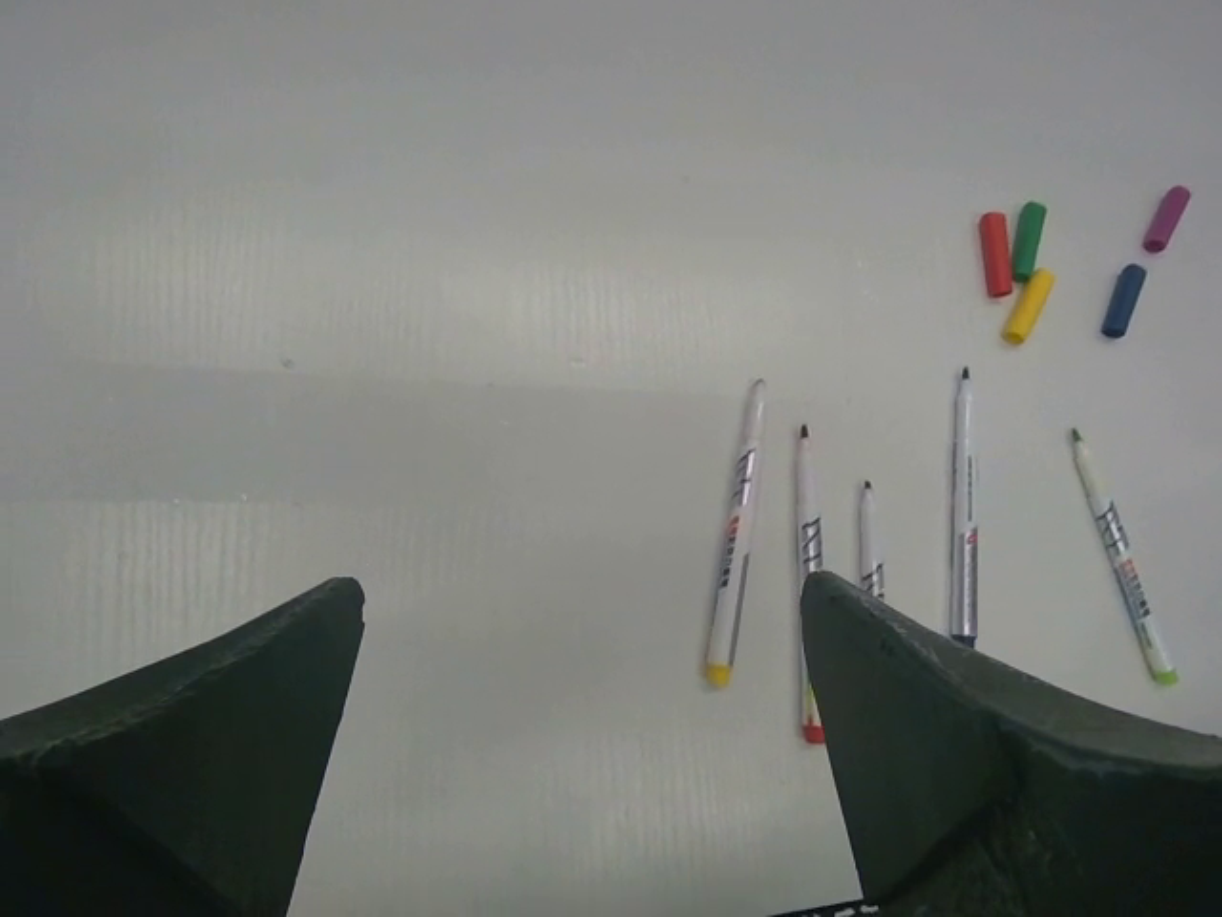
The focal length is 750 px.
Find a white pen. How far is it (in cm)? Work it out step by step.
Location: (736, 554)
Edges: (716, 684), (762, 380)
Size in pixels = √((762 - 716)² + (684 - 380)²) = 307 px
Physical size ≈ 13.0 cm
Distance from the camera = focal length · physical size / size in pixels = 750 · 13.0 / 307 = 31.8 cm
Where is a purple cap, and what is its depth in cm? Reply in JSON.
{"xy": [1177, 199], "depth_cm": 41.4}
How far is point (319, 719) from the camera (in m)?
0.120
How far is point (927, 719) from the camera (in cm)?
8.9
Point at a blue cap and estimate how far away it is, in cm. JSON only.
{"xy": [1131, 277], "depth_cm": 39.6}
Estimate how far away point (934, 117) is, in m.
0.381
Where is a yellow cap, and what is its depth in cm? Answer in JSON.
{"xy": [1028, 306], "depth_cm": 37.2}
